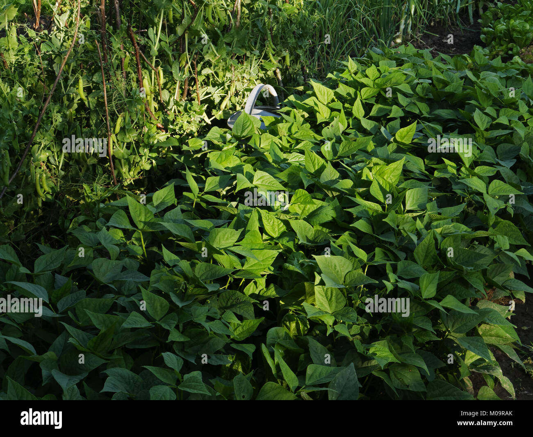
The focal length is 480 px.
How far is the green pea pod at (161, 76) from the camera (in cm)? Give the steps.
Opposite edges: (159, 66), (162, 84)
Physical size: about 11.3 cm
Size in the image = sqrt((162 - 159)^2 + (84 - 66)^2) = 18 px
Distance from the camera = focal length * physical size / size in the image = 480 * 11.3 / 18 = 301.3 cm
